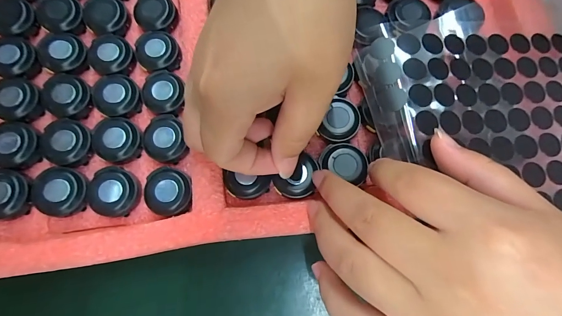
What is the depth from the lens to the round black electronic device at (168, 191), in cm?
19.4
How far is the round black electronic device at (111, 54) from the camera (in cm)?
21.6
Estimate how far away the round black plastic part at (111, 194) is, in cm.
19.4
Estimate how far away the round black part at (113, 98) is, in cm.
20.7
